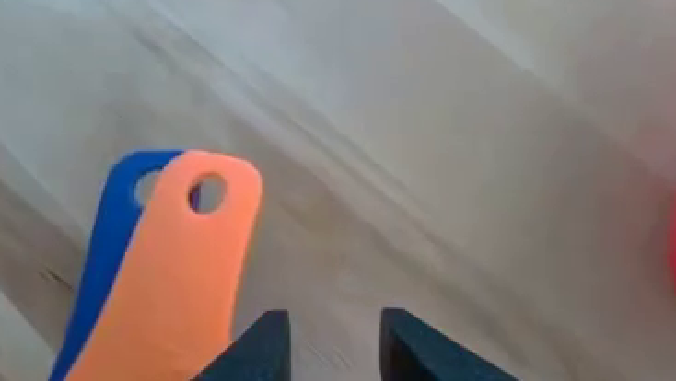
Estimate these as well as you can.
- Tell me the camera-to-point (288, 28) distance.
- 19.2 cm
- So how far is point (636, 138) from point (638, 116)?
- 0.6 cm
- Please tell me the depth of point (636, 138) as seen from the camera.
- 16.9 cm
